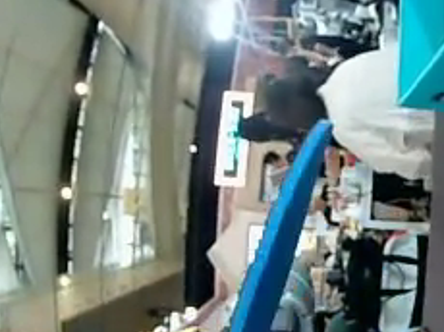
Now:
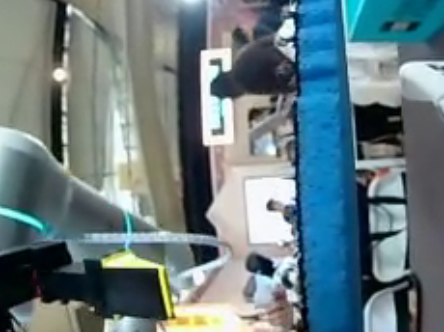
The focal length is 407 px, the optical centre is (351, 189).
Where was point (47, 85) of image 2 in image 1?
[67, 97]
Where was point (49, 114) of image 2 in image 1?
[64, 126]
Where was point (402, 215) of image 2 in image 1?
[413, 274]
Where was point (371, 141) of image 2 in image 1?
[387, 203]
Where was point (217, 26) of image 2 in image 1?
[243, 69]
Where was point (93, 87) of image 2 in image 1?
[112, 108]
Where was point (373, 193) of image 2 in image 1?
[388, 251]
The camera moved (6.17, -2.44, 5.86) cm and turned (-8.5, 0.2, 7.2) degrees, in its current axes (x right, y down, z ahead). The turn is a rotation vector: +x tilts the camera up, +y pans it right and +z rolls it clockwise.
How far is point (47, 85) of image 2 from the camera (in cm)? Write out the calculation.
In image 1: (67, 97)
Lens distortion: too large to triangulate
Depth ≈ 468.0 cm
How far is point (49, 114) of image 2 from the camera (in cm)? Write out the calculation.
In image 1: (64, 126)
Lens distortion: too large to triangulate
Depth ≈ 473.7 cm
